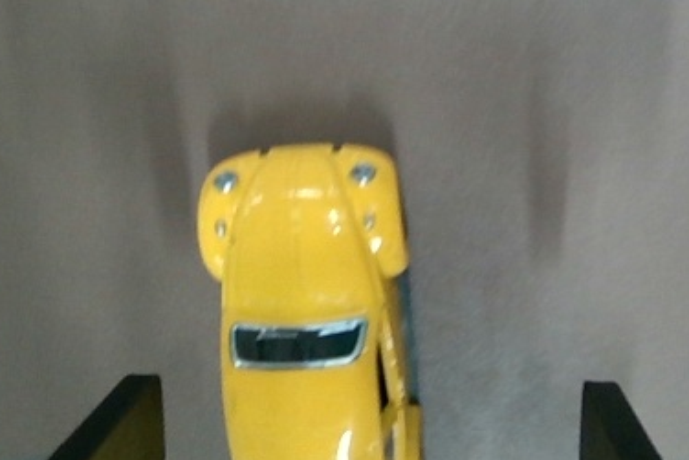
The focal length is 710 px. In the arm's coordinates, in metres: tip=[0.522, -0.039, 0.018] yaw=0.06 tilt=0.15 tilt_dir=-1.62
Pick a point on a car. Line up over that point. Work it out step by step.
Car: pixel (308, 336)
Going straight down, the gripper lands at: (373, 421)
Offset right in the picture ≈ -0.014 m
Offset up in the picture ≈ 0.025 m
Picture right, in the arm's axes = (cos(yaw), sin(yaw)) = (cos(0.06), sin(0.06)) = (0.998, 0.060)
Picture up, in the arm's axes = (-sin(yaw), cos(yaw)) = (-0.060, 0.998)
Move = offset right · picture right + offset up · picture up = -0.014 · (0.998, 0.060) + 0.025 · (-0.060, 0.998) = (-0.015, 0.024) m
New position = tip + move = (0.522, -0.039) + (-0.015, 0.024) = (0.507, -0.015) m
Distance to move = √((-0.015)² + 0.024²) = 0.028 m
Lined up already (within 0.02 m)? 0.028 ≥ 0.02, so no
